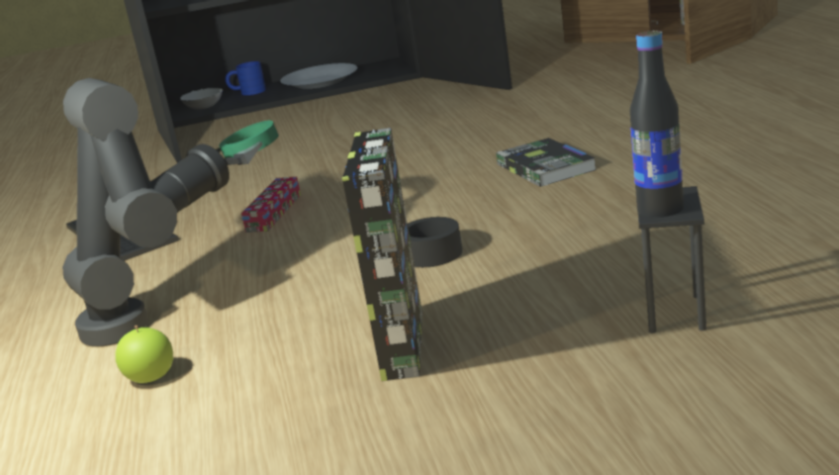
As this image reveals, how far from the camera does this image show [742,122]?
6.822ft

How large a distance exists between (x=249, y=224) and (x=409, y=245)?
58.4 centimetres

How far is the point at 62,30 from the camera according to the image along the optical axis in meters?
4.43

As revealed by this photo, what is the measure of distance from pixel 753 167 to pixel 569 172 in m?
0.34

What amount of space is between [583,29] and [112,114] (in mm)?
1799

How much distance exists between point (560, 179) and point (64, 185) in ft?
4.05

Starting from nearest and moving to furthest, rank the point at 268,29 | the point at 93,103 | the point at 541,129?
the point at 93,103
the point at 541,129
the point at 268,29

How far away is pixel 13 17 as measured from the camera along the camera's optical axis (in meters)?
4.37

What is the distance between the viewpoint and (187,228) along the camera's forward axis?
2000mm

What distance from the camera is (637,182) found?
1.28m

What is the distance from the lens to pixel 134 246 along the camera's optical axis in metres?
1.91

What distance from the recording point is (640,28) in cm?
284.9

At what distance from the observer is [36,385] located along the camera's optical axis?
4.821 ft

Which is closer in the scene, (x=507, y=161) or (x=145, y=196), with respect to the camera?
(x=145, y=196)

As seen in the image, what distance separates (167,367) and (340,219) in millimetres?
583

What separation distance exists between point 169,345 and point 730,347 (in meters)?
0.77

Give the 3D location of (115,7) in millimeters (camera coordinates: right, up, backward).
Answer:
(-1360, 1028, -4448)

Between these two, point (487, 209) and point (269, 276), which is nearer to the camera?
point (269, 276)

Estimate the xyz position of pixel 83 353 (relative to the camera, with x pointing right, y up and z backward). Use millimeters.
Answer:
(-521, -180, -1543)

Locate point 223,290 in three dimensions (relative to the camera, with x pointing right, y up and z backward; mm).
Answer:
(-333, -90, -1686)

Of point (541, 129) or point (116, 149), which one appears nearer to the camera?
point (116, 149)

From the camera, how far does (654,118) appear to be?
1.23 m

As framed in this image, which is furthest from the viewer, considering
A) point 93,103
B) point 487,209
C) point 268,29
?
point 268,29
